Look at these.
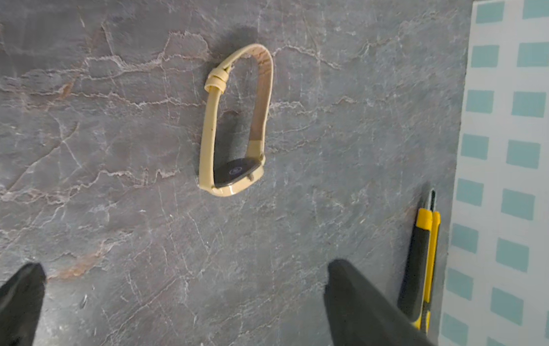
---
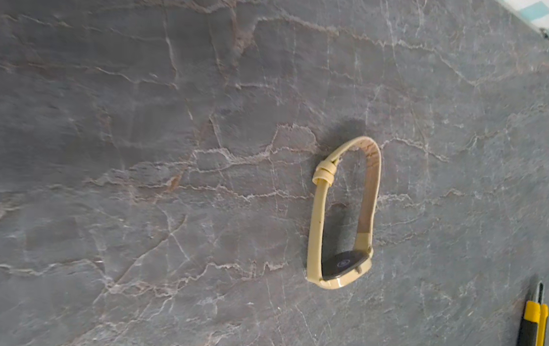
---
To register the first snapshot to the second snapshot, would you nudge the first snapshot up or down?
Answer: Down.
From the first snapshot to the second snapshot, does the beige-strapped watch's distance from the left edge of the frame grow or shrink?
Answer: Grow.
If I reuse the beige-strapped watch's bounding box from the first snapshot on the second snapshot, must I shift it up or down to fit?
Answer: Down.
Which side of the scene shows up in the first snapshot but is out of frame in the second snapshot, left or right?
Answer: Right.
